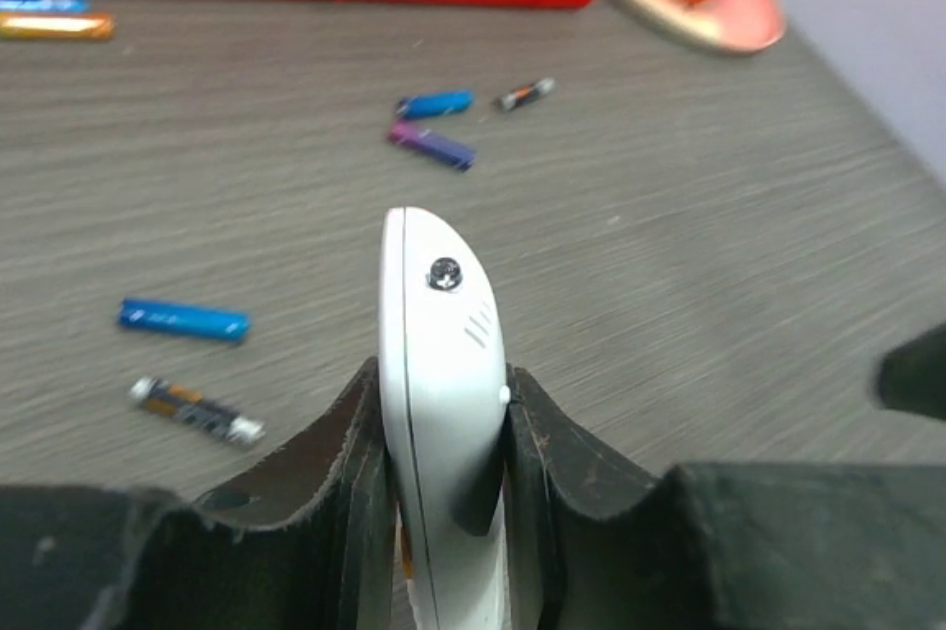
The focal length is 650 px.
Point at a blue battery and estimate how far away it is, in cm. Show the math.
Pixel: (148, 315)
Endpoints: (121, 311), (248, 328)
Size in the image = √((248 − 121)² + (328 − 311)²) = 128 px
Real size ≈ 4.1 cm
Distance from the camera = focal length × real size ÷ size in the image = 650 × 4.1 ÷ 128 = 20.8 cm
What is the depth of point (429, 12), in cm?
39.0
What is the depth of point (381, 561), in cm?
10.6
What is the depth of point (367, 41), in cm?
35.3
